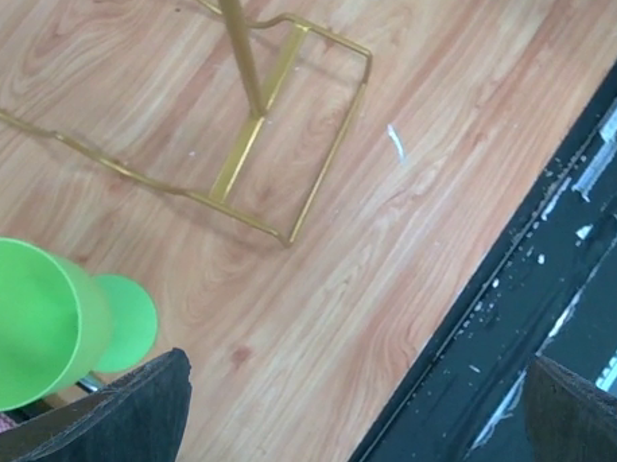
Is the green cup on the gripper's right or left side?
1) right
2) left
2

Determine the axial distance between the fingertips and the green cup.
1) 0.13 meters
2) 0.09 meters
1

